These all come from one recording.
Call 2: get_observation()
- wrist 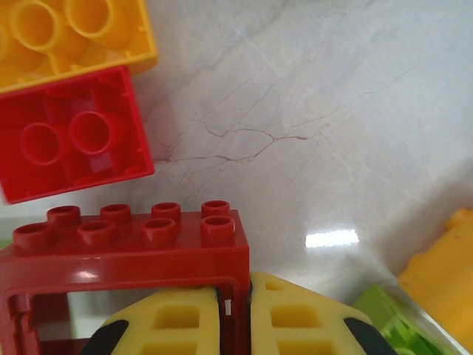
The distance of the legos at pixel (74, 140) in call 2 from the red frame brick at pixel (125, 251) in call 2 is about 1.5 inches.
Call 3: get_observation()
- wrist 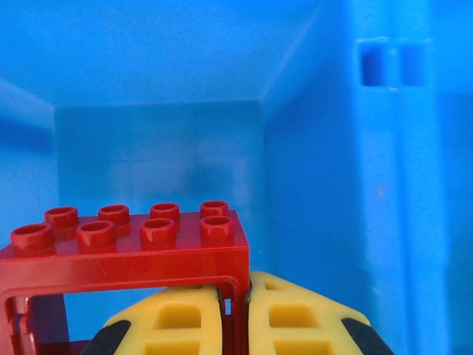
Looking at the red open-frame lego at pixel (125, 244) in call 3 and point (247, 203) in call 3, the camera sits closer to the red open-frame lego at pixel (125, 244) in call 3.
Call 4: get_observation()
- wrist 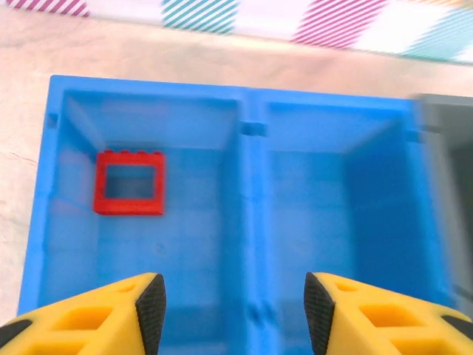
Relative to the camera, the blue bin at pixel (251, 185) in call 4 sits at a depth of 8.5 inches.
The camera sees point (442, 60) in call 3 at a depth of 7.4 inches.
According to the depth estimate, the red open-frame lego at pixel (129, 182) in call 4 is 12.0 inches from the camera.
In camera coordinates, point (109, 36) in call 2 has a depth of 3.2 inches.
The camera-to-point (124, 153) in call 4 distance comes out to 11.2 inches.
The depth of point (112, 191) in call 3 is 6.8 inches.
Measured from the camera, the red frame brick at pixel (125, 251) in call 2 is 2.8 inches away.
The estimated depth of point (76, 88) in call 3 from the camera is 5.8 inches.
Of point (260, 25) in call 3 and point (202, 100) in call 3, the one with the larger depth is point (202, 100) in call 3.
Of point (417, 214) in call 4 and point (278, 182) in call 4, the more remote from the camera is point (278, 182) in call 4.
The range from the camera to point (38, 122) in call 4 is 12.1 inches.
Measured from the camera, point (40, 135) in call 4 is 12.0 inches away.
